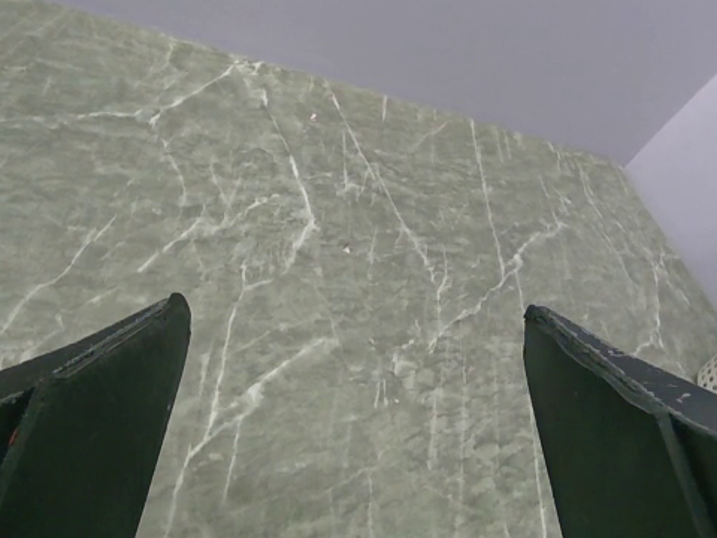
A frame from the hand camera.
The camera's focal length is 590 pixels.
Q1. Tell me how far into the scene the surface at <436, 245> sits, measured from the camera.
A1. 639 millimetres

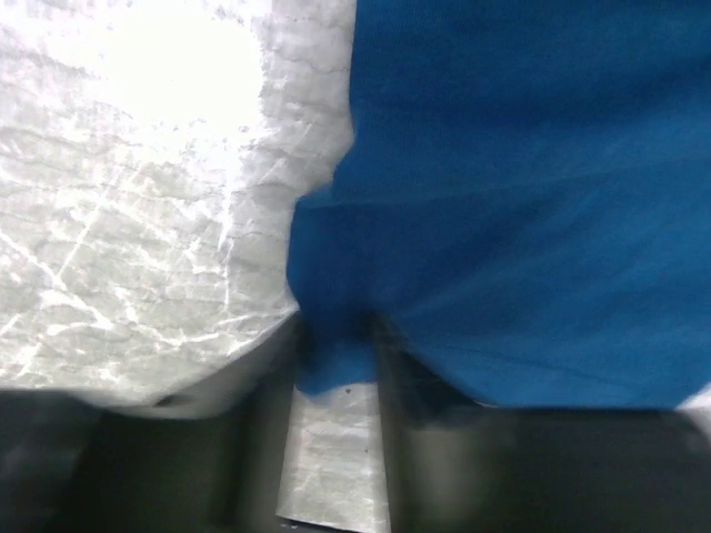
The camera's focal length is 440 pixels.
Q2. Tell me how far into the scene the surface at <232, 195> sits, measured from the camera.
A2. 123 millimetres

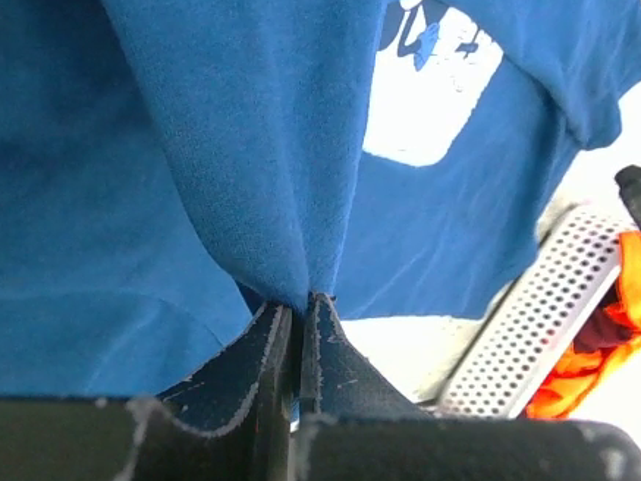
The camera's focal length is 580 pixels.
Q3. Tell me how far into the scene the surface at <404, 448> sits, measured from the camera.
A3. 32 millimetres

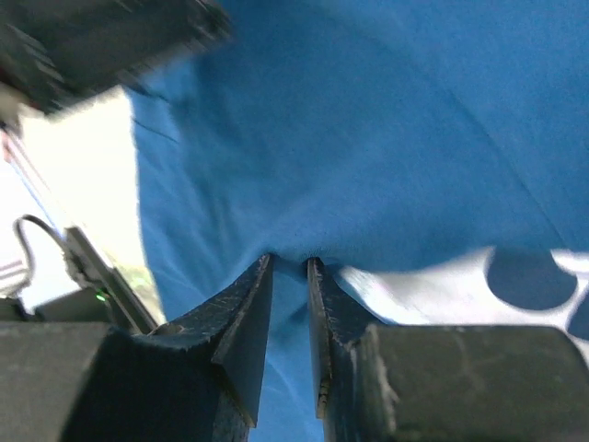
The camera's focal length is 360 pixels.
Q4. Tell me how far into the scene the surface at <242, 290> sits, measured from the camera.
A4. 104 millimetres

